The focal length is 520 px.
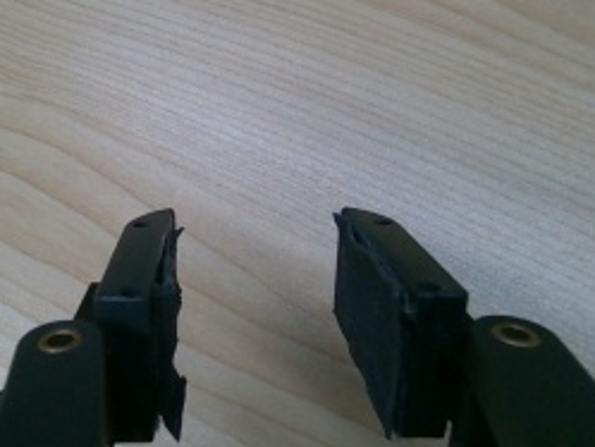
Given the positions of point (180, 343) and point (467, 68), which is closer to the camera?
point (180, 343)

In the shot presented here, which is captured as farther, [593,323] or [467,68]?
[467,68]

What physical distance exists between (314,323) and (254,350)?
16 mm

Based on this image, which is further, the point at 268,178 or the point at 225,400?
the point at 268,178

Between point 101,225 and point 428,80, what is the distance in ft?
0.333

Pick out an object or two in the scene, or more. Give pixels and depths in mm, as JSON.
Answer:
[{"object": "counter", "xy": [68, 82], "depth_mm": 162}]

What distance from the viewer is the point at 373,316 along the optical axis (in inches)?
3.27

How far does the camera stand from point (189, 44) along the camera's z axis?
0.163 meters

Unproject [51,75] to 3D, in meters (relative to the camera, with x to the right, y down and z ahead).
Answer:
(-0.083, -0.050, 0.163)

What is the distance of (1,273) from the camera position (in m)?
0.139

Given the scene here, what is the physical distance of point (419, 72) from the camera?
15.4cm

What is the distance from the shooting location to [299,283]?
0.439ft

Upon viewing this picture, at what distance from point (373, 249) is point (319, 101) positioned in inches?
3.08

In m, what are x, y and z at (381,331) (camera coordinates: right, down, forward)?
(0.012, 0.016, 0.081)

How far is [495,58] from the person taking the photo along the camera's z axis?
6.07 inches

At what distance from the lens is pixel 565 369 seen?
0.068 m

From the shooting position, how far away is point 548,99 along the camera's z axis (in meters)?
0.149
